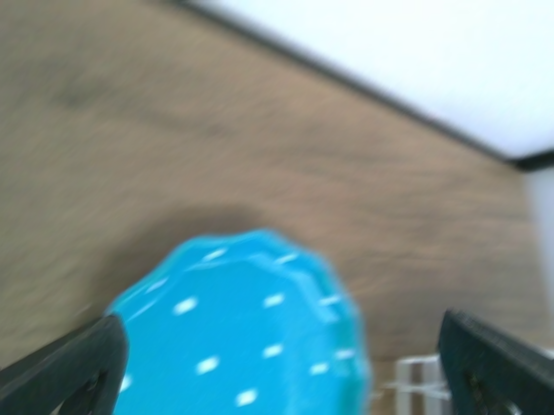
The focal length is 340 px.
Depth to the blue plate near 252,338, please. It's about 23.0 centimetres away.
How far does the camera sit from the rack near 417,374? Its depth is about 33.6 centimetres.
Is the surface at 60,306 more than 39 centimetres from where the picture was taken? no
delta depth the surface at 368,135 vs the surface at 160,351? I'd say 17.2 centimetres.
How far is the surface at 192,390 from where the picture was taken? 20.0 centimetres, roughly.
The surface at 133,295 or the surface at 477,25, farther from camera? The surface at 477,25 is further away.
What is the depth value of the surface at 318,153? The camera is 31.3 centimetres from the surface at 318,153.
